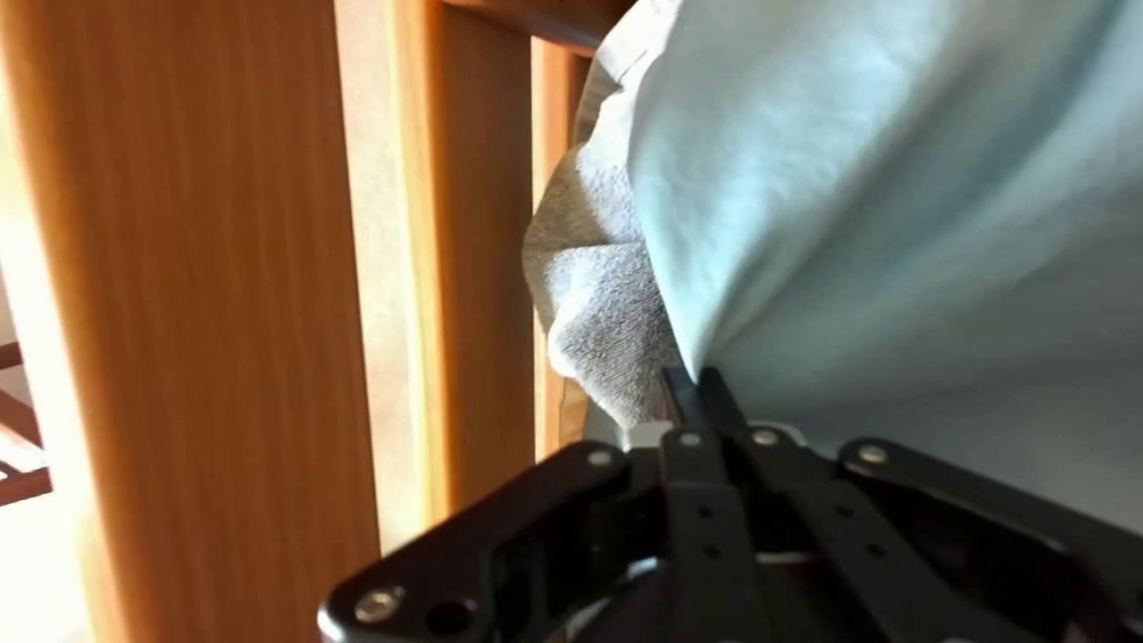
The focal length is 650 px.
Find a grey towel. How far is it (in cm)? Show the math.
Location: (589, 273)
Edges: (601, 406), (602, 45)
Apparent span = √((602 - 601)² + (406 - 45)²) = 361 px
Real span ≈ 20.3 cm
Depth = focal length · real span / apparent span = 650 · 20.3 / 361 = 36.6 cm
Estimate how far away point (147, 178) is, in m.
0.207
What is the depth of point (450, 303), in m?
0.391
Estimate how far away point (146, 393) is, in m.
0.215
